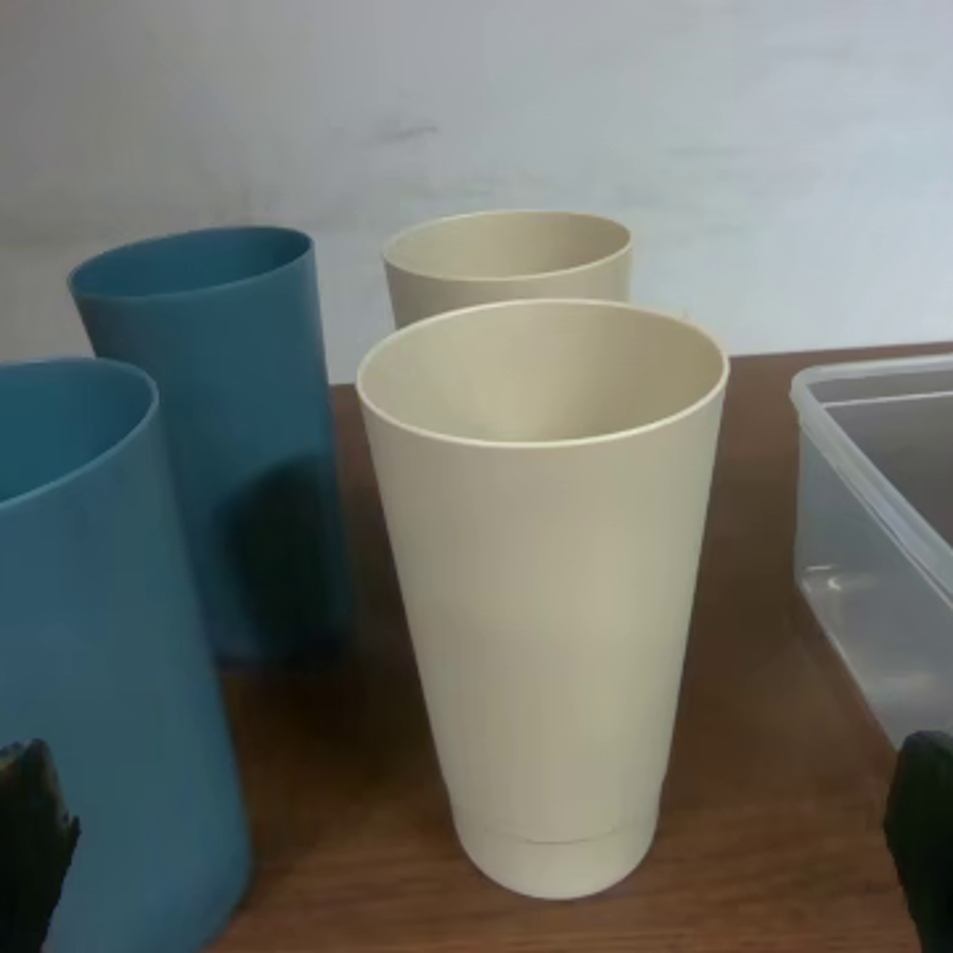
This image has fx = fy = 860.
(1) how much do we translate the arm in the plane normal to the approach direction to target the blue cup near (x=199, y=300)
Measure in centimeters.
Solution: Left: 9.4 cm / up: 0.1 cm
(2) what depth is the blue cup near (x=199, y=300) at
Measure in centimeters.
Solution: ~28.2 cm
